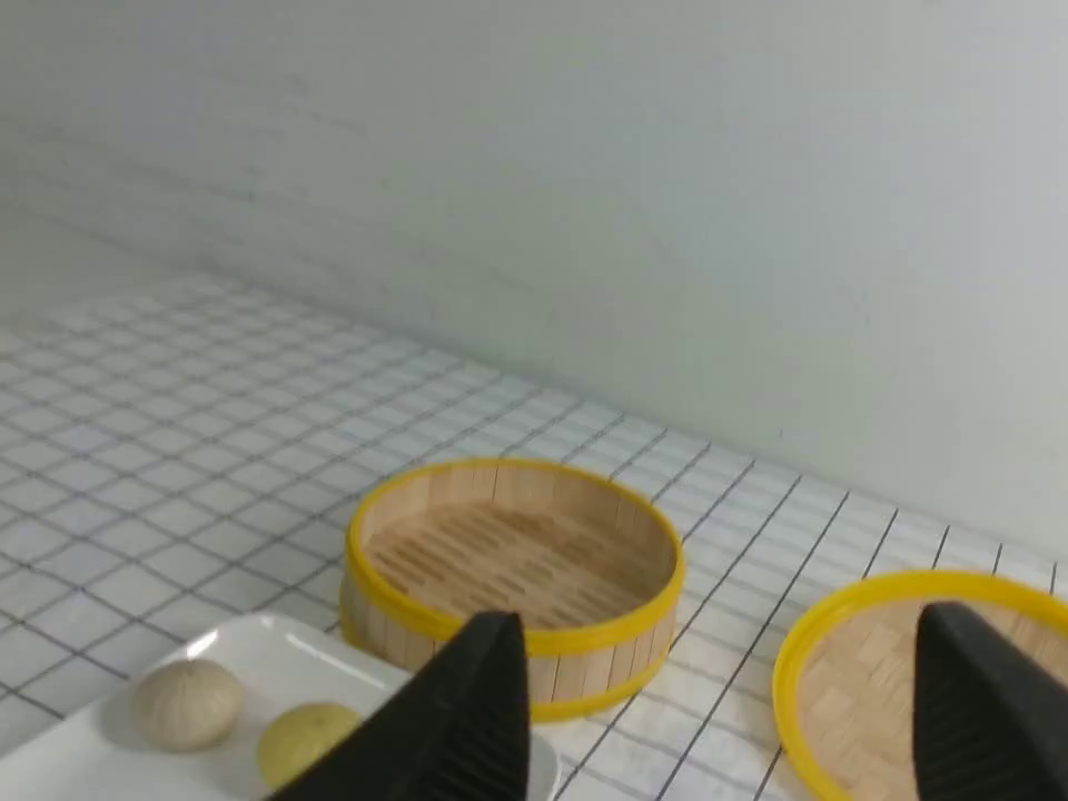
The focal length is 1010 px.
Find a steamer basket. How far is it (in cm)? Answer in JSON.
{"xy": [517, 535], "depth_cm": 75.2}
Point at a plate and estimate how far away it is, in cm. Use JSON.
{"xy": [87, 760], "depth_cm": 51.8}
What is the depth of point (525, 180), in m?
1.011
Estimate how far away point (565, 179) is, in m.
0.993
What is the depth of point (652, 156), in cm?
94.4
